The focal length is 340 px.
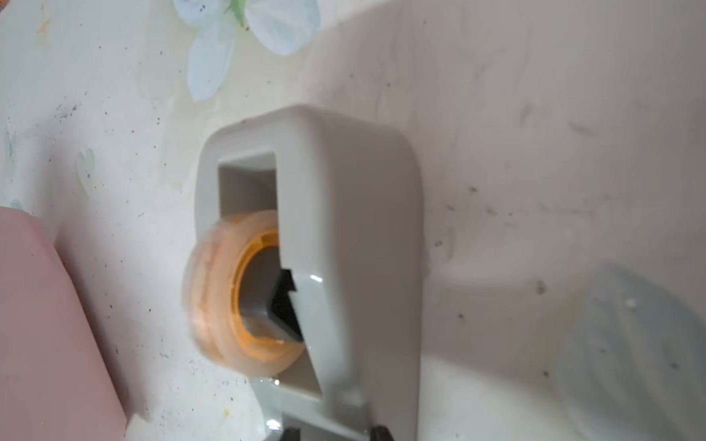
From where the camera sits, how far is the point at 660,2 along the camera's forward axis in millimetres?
88

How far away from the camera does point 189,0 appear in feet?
0.597

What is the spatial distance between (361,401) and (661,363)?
0.075 meters

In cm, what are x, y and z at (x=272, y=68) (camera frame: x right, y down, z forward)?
(-3.6, -6.1, 15.2)

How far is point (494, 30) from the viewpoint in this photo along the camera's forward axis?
105mm

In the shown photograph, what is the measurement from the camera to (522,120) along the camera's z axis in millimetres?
101

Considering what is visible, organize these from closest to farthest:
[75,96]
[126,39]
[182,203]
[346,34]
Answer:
[346,34] → [182,203] → [126,39] → [75,96]

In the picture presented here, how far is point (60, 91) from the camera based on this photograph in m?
0.275

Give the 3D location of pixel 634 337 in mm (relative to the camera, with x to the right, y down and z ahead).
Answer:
(71, 28, 87)

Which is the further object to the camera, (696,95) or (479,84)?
(479,84)

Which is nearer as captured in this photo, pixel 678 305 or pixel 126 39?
pixel 678 305

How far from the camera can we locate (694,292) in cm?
8.2

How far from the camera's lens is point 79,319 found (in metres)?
0.239

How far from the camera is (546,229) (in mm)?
97

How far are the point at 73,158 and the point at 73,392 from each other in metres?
0.170

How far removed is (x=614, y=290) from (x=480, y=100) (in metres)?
0.061

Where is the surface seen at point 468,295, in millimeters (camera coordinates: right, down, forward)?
(36, 23, 107)

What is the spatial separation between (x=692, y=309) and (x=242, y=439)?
183 mm

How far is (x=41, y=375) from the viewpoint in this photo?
199 mm

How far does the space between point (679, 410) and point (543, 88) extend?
0.083 metres

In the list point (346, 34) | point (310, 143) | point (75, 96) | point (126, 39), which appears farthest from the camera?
point (75, 96)

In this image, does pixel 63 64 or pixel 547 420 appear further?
pixel 63 64

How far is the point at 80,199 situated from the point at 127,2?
0.143m
